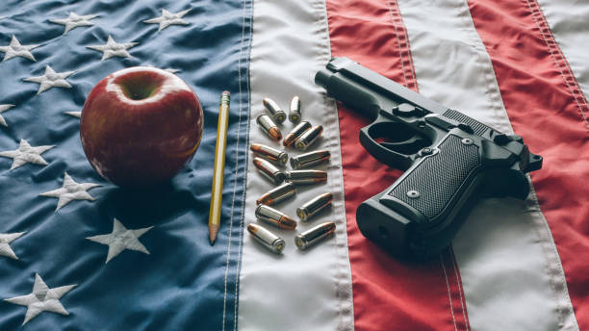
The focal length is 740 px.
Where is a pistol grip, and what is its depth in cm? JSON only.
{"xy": [433, 199], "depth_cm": 47.4}
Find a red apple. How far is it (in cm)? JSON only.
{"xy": [140, 126], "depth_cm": 47.6}
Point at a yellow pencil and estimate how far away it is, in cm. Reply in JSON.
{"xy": [218, 167], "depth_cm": 53.4}
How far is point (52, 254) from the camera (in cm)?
48.2
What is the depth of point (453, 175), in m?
0.494
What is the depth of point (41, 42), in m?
0.648
